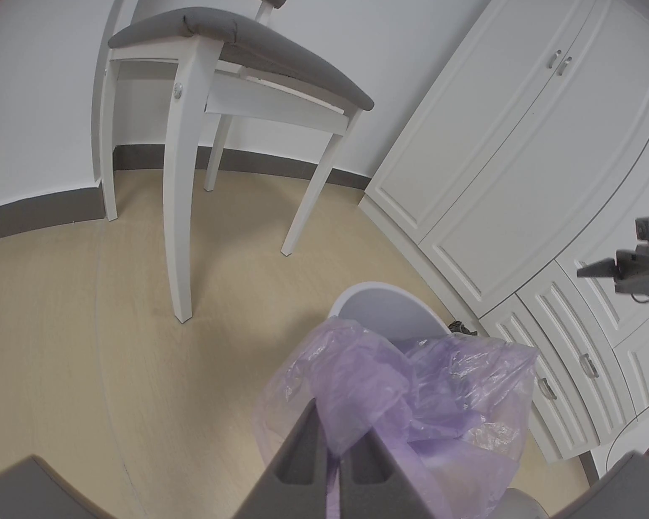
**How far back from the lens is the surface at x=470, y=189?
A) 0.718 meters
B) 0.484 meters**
A) 0.718 meters

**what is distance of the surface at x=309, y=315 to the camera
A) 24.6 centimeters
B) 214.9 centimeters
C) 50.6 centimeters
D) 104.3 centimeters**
C) 50.6 centimeters

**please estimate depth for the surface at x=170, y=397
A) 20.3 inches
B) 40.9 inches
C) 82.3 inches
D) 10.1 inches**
D) 10.1 inches

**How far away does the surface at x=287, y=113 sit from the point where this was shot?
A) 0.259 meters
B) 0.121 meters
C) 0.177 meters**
A) 0.259 meters

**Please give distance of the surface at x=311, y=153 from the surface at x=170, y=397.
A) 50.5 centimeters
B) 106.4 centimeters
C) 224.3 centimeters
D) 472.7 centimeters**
B) 106.4 centimeters

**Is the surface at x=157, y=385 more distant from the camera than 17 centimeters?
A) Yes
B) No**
A) Yes

